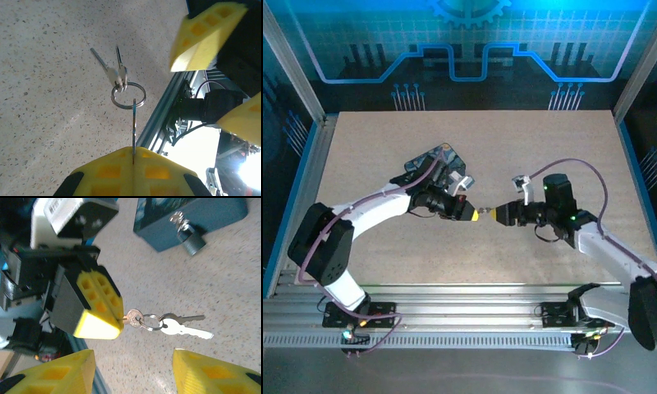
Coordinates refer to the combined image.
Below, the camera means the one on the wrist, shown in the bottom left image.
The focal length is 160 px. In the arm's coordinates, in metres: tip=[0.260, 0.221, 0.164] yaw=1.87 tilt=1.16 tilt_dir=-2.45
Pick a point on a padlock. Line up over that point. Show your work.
Padlock: at (190, 238)
Where the gripper would land: (217, 375)
Error right in the image ≈ 0.022 m, after correcting for the viewing angle (in raw pixels, the point is left of the landing spot)
Error up in the image ≈ 0.198 m
Image right, in the arm's axes = (cos(yaw), sin(yaw)) = (cos(1.87), sin(1.87)) = (-0.295, 0.956)
Image up, in the arm's axes = (-sin(yaw), cos(yaw)) = (-0.956, -0.295)
Move = error right * image right + error up * image up = 0.022 * (-0.295, 0.956) + 0.198 * (-0.956, -0.295) = (-0.196, -0.037) m
Target = tip + move = (0.260, 0.221) + (-0.196, -0.037) = (0.064, 0.184) m
Length of the move = sqrt((-0.196)^2 + (-0.037)^2) = 0.199 m
Lined up to begin with (within 0.02 m)? 0.199 >= 0.02, so no
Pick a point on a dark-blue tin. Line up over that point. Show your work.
Dark-blue tin: at (204, 214)
Where the gripper would land: (217, 375)
Error right in the image ≈ 0.054 m, after correcting for the viewing angle (in raw pixels, the point is left of the landing spot)
Error up in the image ≈ 0.210 m
Image right, in the arm's axes = (cos(yaw), sin(yaw)) = (cos(1.87), sin(1.87)) = (-0.295, 0.956)
Image up, in the arm's axes = (-sin(yaw), cos(yaw)) = (-0.956, -0.295)
Move = error right * image right + error up * image up = 0.054 * (-0.295, 0.956) + 0.210 * (-0.956, -0.295) = (-0.217, -0.010) m
Target = tip + move = (0.260, 0.221) + (-0.217, -0.010) = (0.043, 0.211) m
Length of the move = sqrt((-0.217)^2 + (-0.010)^2) = 0.217 m
Lined up to begin with (within 0.02 m)? 0.217 >= 0.02, so no
